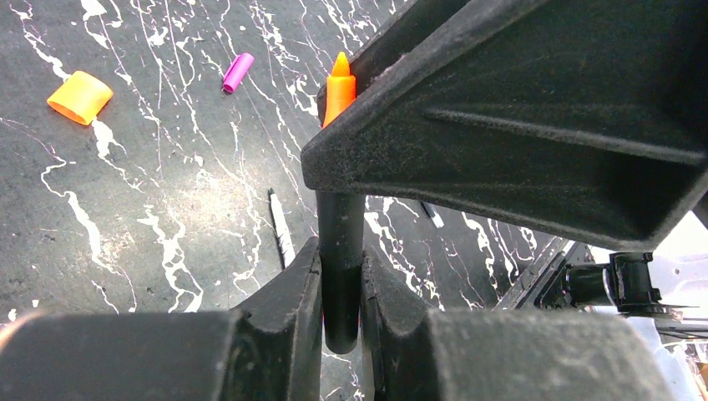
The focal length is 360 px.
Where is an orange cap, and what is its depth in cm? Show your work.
Pixel: (79, 98)
Endpoints: (65, 116), (95, 77)
Size in the image = sqrt((95 - 65)^2 + (116 - 77)^2) = 49 px
Real size ≈ 3.4 cm
Depth = focal length * real size / size in the image = 360 * 3.4 / 49 = 25.0 cm
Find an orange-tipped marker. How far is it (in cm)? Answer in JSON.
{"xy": [340, 79], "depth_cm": 9.8}
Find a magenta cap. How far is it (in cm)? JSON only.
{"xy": [242, 63], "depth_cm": 33.0}
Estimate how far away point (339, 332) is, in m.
0.125
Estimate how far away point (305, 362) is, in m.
0.074
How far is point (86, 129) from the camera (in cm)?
25.9
